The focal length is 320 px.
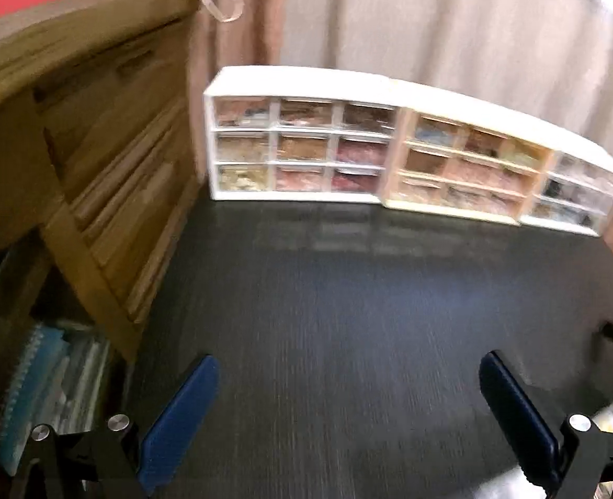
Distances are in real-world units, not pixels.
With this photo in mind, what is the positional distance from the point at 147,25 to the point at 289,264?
0.350m

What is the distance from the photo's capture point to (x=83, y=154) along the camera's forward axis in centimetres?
27.5

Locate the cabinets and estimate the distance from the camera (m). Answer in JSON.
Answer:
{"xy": [400, 163], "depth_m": 0.303}

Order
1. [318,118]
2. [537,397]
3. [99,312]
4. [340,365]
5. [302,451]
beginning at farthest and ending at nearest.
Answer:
[99,312], [318,118], [340,365], [302,451], [537,397]

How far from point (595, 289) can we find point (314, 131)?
37.6 centimetres

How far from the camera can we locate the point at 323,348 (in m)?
0.218

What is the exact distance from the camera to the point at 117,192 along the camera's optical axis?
35.9 centimetres

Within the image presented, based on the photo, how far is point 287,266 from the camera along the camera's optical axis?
0.889ft

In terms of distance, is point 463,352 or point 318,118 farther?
point 318,118

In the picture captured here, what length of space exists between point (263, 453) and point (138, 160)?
0.400m

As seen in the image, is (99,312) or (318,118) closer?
(318,118)

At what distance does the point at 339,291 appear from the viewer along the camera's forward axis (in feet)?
0.834

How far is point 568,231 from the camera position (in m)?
0.351

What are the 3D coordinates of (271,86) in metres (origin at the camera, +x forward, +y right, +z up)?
(0.263, -0.035, 0.146)

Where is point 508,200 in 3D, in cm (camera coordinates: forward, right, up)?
(32.6, 23.8, 6.2)

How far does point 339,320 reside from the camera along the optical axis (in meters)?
0.235

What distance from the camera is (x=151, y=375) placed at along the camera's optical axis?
0.630 feet

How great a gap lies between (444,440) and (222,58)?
73.9 cm
